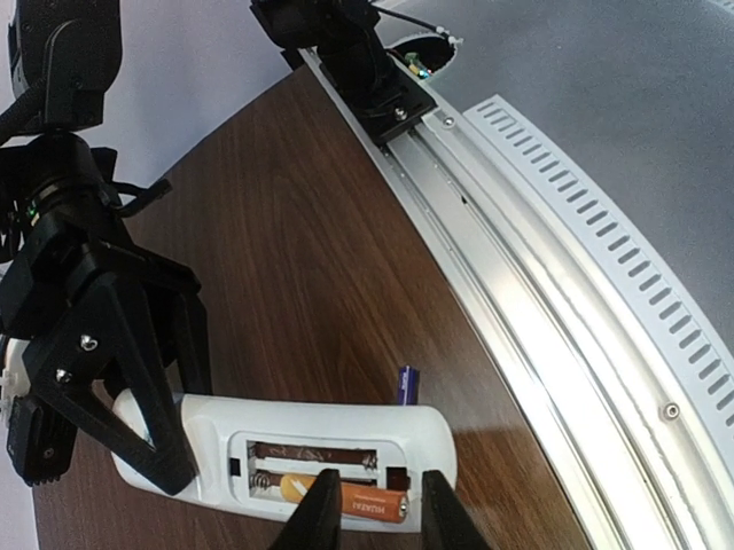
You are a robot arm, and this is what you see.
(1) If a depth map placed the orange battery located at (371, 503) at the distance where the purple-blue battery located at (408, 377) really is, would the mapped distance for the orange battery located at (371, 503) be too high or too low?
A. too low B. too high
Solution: B. too high
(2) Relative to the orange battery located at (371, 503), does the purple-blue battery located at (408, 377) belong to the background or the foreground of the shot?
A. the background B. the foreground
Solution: A. the background
